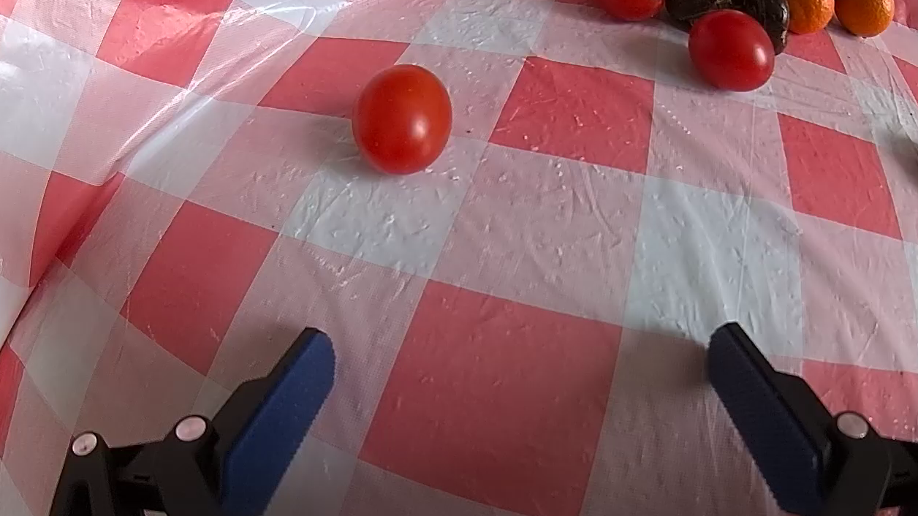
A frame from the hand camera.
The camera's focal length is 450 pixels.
width check, the red tomato seen at (404,107) vs 4.4 cm: is it wider
Yes or no? no
Which lies at the greater depth: the red tomato seen at (404,107) or the dark purple fruit seen at (765,1)? the dark purple fruit
